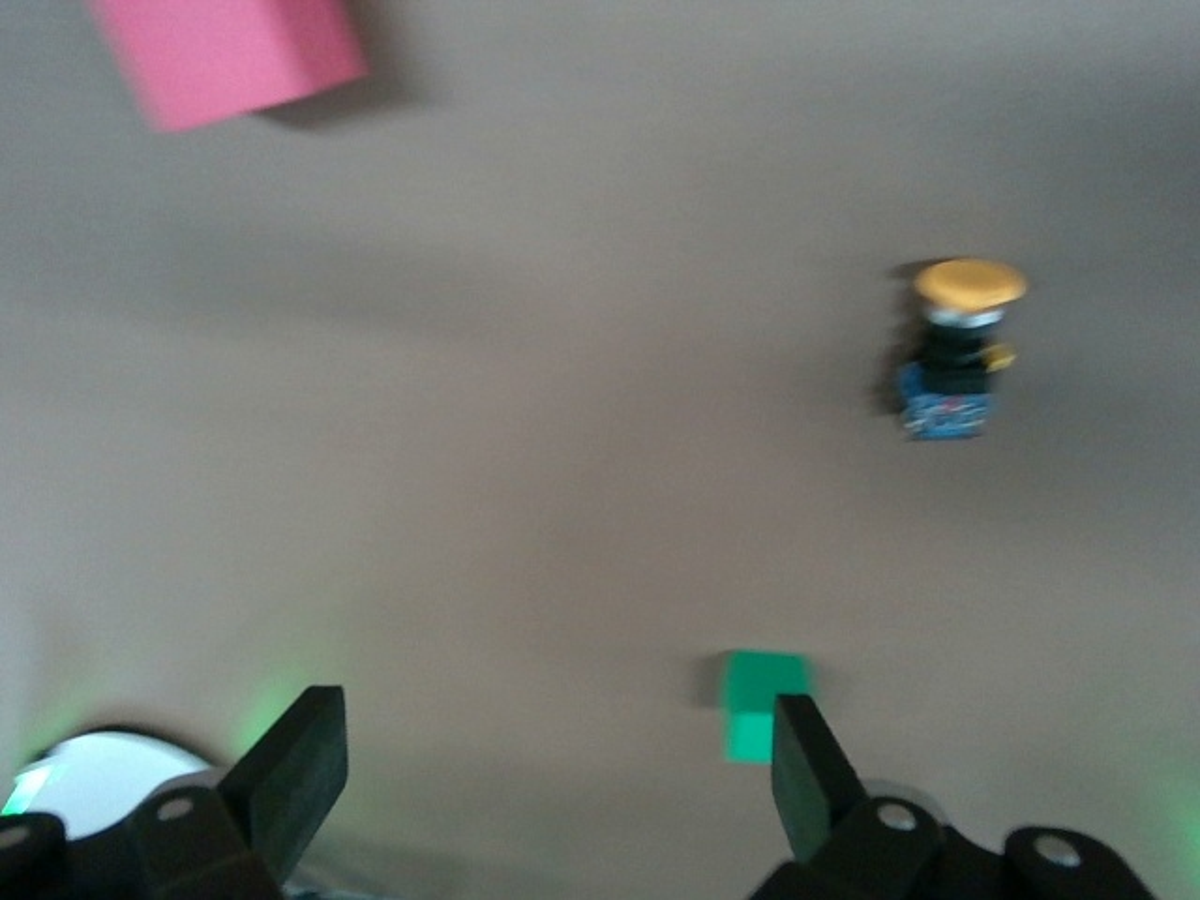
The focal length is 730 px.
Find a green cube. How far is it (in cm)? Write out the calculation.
Pixel: (760, 675)
Endpoints: (766, 653), (766, 762)
Apparent size = 762 - 653 = 109 px
Real size ≈ 6.7 cm
Depth = focal length × real size / apparent size = 730 × 6.7 / 109 = 44.9 cm
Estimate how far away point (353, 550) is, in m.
0.454
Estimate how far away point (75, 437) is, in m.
0.419
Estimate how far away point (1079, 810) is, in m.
0.552
